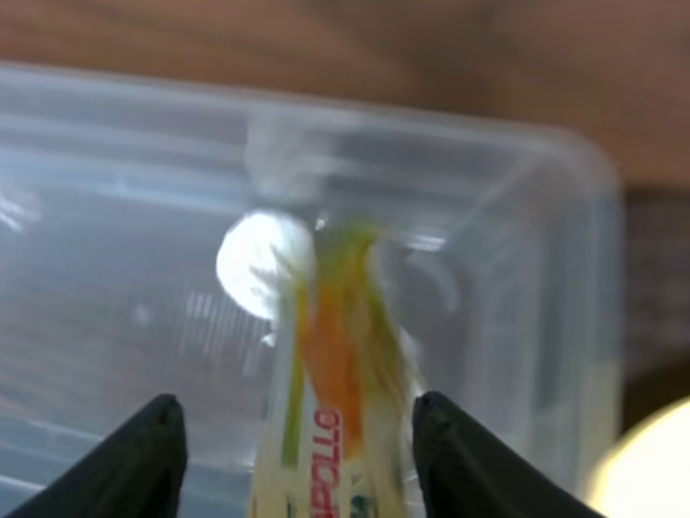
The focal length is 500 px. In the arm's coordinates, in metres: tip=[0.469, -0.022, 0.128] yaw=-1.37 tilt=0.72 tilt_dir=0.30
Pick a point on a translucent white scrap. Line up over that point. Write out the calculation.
Translucent white scrap: at (265, 253)
Spot straight below the gripper: (315, 395)
Offset right in the image: about -0.020 m
Offset up in the image: about 0.058 m
Image right, in the arm's axes = (cos(yaw), sin(yaw)) = (cos(-1.37), sin(-1.37)) = (0.199, -0.980)
Image up, in the arm's axes = (-sin(yaw), cos(yaw)) = (0.980, 0.199)
Move = offset right * image right + offset up * image up = -0.020 * (0.199, -0.980) + 0.058 * (0.980, 0.199) = (0.053, 0.031) m
Target = tip + move = (0.469, -0.022) + (0.053, 0.031) = (0.522, 0.009) m
Distance to move = sqrt(0.053^2 + 0.031^2) = 0.061 m
Lined up before the move (within 0.02 m)? 0.061 >= 0.02, so no
